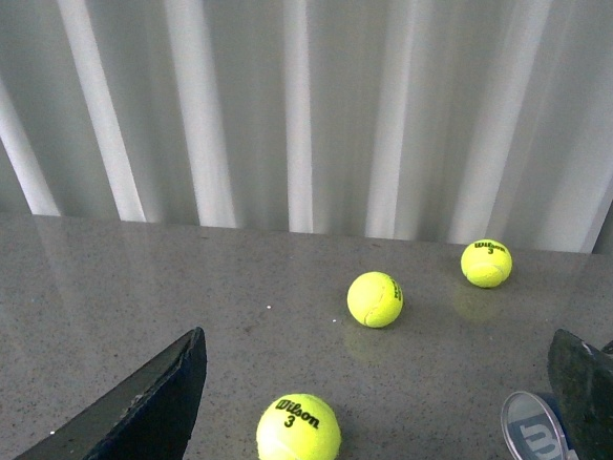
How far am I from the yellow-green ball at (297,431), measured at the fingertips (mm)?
245 millimetres
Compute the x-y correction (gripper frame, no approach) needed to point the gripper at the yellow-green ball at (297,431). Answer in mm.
37 millimetres to the left and 203 millimetres down
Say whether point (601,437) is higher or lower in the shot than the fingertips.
lower
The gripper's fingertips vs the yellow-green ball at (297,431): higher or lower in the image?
higher
